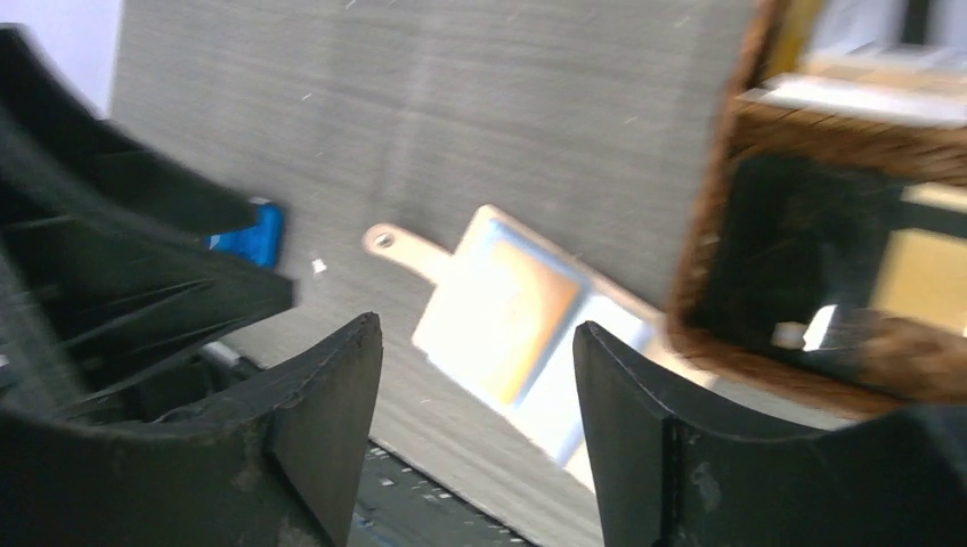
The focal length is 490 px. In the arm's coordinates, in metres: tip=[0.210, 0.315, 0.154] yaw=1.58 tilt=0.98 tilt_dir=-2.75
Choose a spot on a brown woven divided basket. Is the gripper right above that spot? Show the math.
Brown woven divided basket: pixel (918, 153)
Where the gripper would land: (602, 305)
Error right in the picture ≈ 0.124 m
Error up in the picture ≈ 0.060 m
Picture right, in the arm's axes = (cos(yaw), sin(yaw)) = (cos(1.58), sin(1.58)) = (-0.009, 1.000)
Picture up, in the arm's axes = (-sin(yaw), cos(yaw)) = (-1.000, -0.009)
Move = error right × picture right + error up × picture up = 0.124 × (-0.009, 1.000) + 0.060 × (-1.000, -0.009) = (-0.061, 0.123) m
New position = tip + move = (0.210, 0.315) + (-0.061, 0.123) = (0.149, 0.438) m
Distance to move = √((-0.061)² + 0.123²) = 0.137 m
Lined up (within 0.02 m)? 0.137 ≥ 0.02, so no
